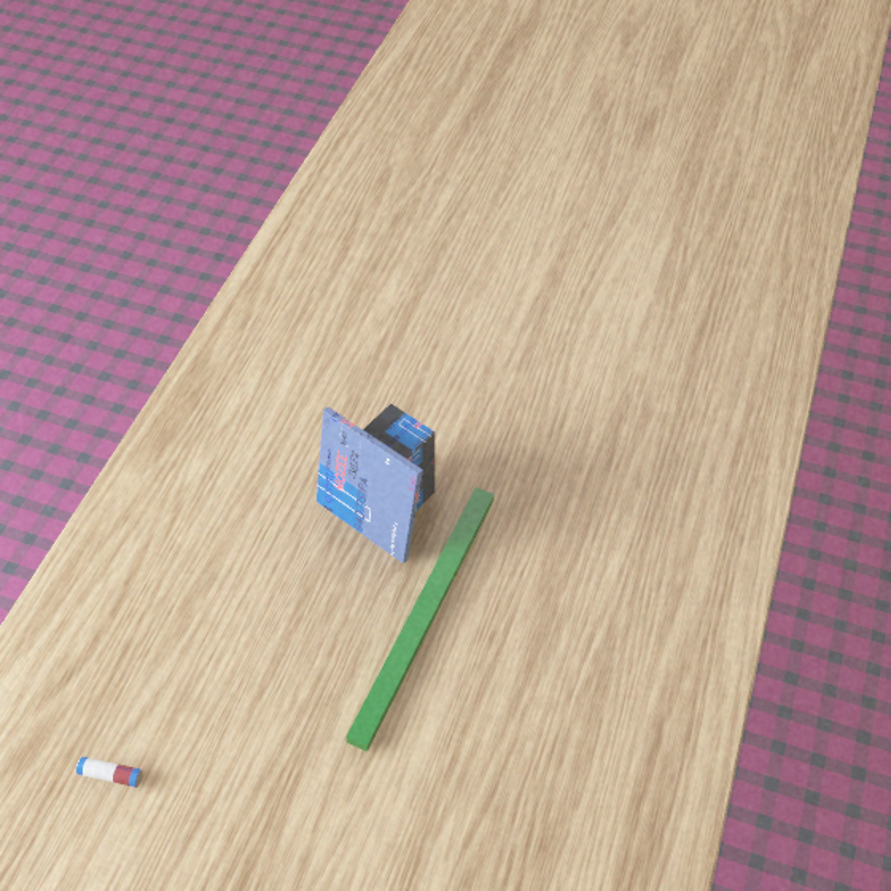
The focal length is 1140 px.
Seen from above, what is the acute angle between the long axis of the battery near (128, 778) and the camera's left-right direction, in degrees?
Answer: 12°
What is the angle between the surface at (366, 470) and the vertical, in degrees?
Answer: 11°
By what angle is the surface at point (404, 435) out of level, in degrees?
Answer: 0°
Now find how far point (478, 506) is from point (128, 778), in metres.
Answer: 0.381 m
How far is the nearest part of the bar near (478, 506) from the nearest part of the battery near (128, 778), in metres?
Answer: 0.163 m
